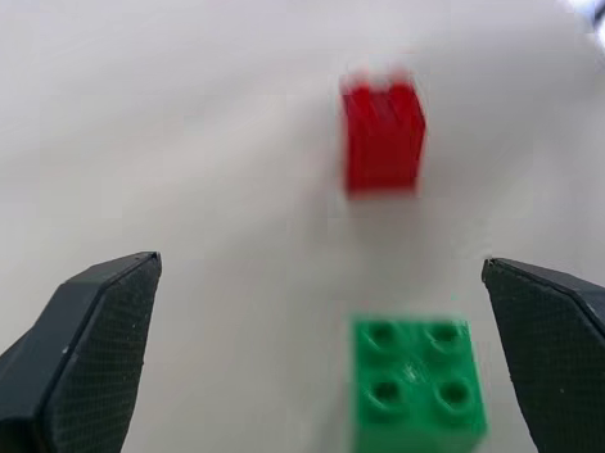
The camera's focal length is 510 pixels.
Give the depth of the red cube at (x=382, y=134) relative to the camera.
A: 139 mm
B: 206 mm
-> B
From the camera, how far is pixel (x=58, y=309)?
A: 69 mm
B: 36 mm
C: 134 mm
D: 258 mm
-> A
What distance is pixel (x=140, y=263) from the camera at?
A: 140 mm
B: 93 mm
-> B
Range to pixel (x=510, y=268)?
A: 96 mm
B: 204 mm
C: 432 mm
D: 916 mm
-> A
